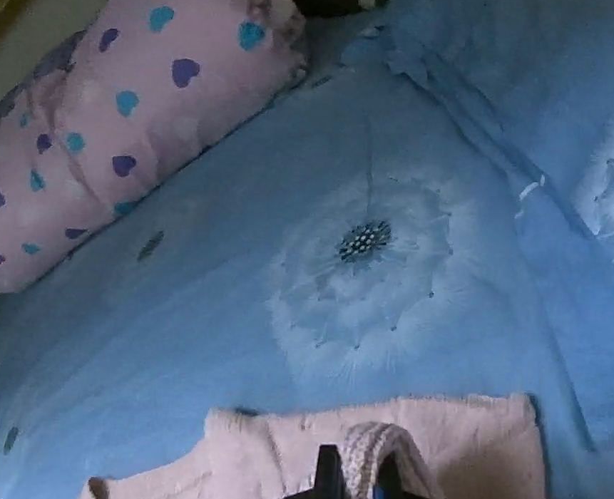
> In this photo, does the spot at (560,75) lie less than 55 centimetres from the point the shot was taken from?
Yes.
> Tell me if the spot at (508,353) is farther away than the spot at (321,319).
No.
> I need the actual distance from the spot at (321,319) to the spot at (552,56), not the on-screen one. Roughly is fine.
26 centimetres.
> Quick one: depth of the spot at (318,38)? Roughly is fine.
84 centimetres.
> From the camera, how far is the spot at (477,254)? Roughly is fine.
26 centimetres.
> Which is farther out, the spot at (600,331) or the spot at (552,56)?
The spot at (552,56).
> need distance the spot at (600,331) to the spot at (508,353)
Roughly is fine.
5 centimetres.
